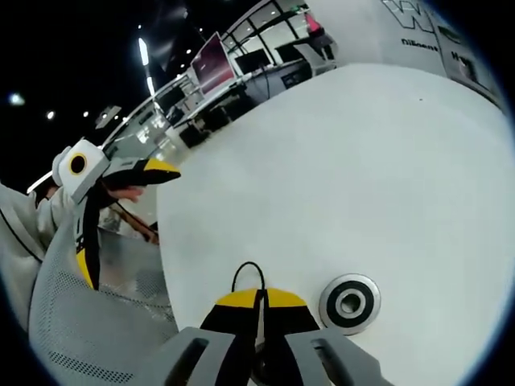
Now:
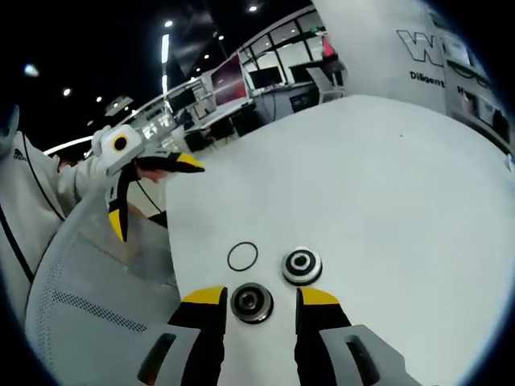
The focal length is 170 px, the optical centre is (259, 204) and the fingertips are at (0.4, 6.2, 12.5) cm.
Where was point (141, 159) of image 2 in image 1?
[107, 178]
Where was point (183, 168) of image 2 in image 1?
[154, 178]
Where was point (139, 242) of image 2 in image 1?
[122, 273]
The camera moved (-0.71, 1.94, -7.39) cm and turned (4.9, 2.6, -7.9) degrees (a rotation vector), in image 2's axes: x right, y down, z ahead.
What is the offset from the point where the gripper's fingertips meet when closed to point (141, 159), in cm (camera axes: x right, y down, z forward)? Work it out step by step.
Same point in image 1: (107, 178)
Lens distortion: too large to triangulate
Depth by eye ≈ 22.8 cm
Right of the camera ≈ -19.9 cm
Down from the camera ≈ -7.5 cm
From the fingertips = (right, down, depth) - fingertips = (-19.9, -7.5, 22.8) - (0.4, 6.2, 12.5) = (-20.3, -13.7, 10.3) cm
If I closed now, would that point be between the fingertips? no
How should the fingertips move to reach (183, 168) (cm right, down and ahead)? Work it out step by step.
Same point in image 1: (154, 178)
Lens distortion: too large to triangulate
Depth by eye ≈ 24.1 cm
Right of the camera ≈ -11.7 cm
Down from the camera ≈ -5.6 cm
From the fingertips = (right, down, depth) - fingertips = (-11.7, -5.6, 24.1) - (0.4, 6.2, 12.5) = (-12.1, -11.8, 11.6) cm
If I closed now, would that point be between the fingertips? no
